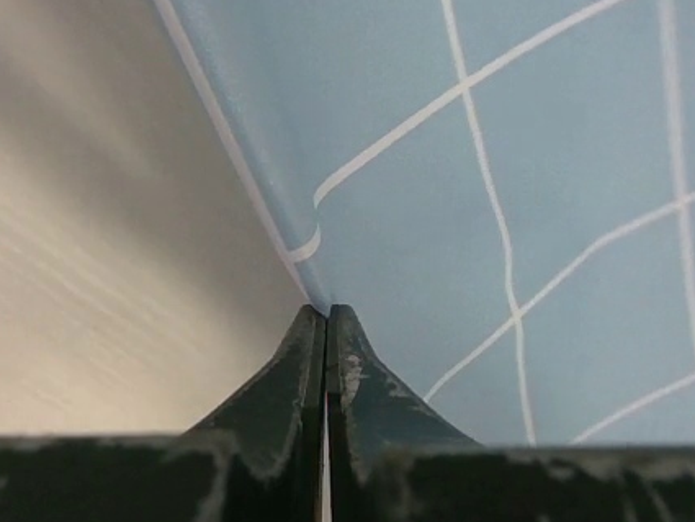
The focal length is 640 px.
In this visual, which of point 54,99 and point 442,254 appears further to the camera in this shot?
point 442,254

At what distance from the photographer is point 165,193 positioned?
0.619ft

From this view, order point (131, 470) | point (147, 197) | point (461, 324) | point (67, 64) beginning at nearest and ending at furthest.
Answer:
point (131, 470) < point (67, 64) < point (147, 197) < point (461, 324)

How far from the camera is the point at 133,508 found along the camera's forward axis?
3.2cm

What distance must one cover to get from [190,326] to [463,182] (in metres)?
0.102

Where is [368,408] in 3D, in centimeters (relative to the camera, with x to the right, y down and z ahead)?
(0.3, 2.0, 8.7)

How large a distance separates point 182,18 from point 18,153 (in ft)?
0.202

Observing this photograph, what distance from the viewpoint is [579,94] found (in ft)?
0.677

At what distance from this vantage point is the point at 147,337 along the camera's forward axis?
209 millimetres

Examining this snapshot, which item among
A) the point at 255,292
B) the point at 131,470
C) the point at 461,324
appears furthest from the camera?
the point at 461,324

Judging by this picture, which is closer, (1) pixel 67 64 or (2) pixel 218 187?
(1) pixel 67 64

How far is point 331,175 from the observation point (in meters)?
0.194

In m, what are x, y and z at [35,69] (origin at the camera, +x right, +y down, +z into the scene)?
(-0.083, -0.051, 0.165)

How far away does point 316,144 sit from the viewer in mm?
189

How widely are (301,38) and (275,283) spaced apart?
79 millimetres

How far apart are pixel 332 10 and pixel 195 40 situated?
0.041 m

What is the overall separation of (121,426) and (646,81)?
0.700ft

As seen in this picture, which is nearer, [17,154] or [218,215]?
[17,154]

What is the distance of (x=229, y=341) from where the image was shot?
217 millimetres

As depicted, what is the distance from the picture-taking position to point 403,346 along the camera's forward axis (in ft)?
0.749

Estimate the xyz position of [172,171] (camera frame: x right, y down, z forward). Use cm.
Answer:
(-5.2, -2.7, 18.6)

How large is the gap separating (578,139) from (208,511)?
207 mm

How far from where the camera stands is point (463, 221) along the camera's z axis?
0.216 m
